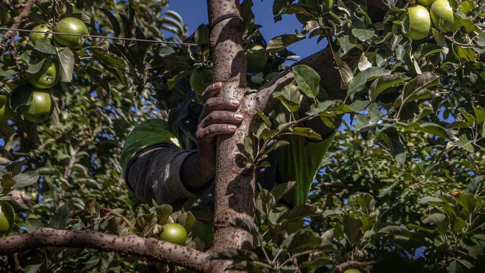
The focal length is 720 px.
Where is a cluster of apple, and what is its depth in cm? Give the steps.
Position in the image: (44, 71)
Edge pixels: (6, 120), (73, 17)
Apparent size = sqrt((73 - 6)^2 + (120 - 17)^2) = 123 px
True size: about 25.0 cm
Distance from the camera = focal length * true size / apparent size = 720 * 25.0 / 123 = 146.3 cm
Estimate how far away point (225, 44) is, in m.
1.296
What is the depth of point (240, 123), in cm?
122.6
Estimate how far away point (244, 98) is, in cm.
125.7
